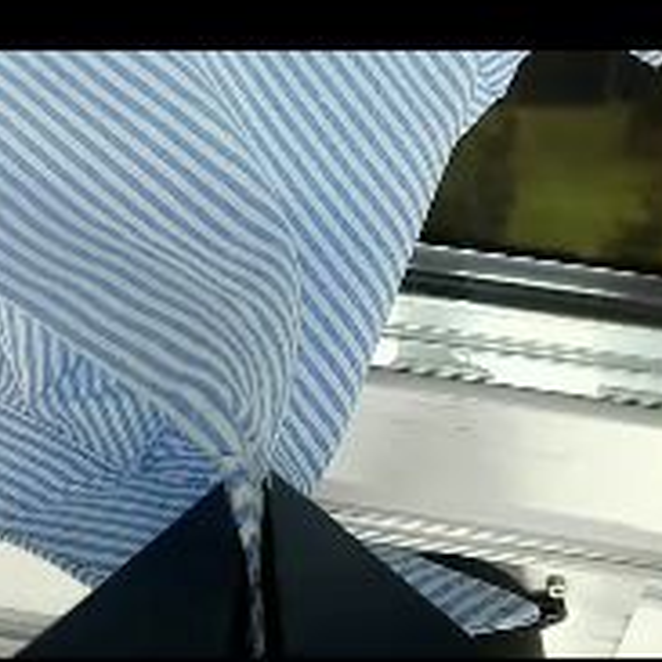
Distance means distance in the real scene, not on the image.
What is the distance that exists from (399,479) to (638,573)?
13.1 cm

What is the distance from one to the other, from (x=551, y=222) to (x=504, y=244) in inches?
0.80

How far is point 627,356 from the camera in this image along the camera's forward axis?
1.259 feet

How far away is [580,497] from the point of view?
41.6 cm

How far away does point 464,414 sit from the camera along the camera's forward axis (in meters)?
0.40

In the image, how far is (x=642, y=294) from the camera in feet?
1.22

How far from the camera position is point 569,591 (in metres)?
0.44

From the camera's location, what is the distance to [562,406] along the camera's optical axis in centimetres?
39.6

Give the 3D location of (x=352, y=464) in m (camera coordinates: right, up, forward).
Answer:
(0.011, -0.067, 0.417)

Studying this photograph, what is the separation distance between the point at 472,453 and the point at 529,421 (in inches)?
1.25

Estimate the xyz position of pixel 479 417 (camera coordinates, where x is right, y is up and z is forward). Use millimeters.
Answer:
(70, -42, 401)

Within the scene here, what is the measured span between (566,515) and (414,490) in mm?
76

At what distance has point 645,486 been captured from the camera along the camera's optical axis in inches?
16.17

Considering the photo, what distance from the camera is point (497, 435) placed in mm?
405

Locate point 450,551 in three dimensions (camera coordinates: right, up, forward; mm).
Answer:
(62, -114, 429)

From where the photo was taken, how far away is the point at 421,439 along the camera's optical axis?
0.41 m

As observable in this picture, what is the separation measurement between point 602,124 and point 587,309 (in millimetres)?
78
